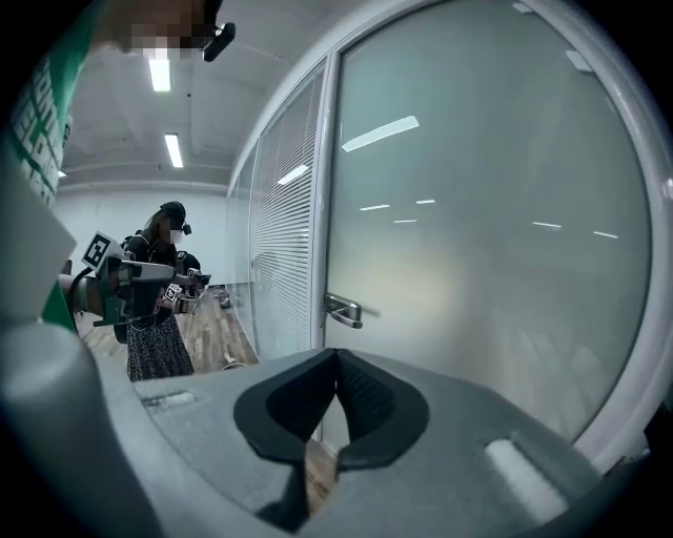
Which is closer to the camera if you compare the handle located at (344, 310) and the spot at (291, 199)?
The handle located at (344, 310) is in front.
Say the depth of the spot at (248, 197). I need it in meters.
It's about 1.448 meters away.
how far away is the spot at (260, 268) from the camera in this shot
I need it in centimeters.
It's 116.7 centimeters away.
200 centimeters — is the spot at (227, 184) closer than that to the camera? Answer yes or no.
no
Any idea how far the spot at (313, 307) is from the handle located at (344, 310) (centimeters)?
Around 14.7 centimeters, point to point.
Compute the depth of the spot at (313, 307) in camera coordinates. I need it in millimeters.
Roughly 612 millimeters.
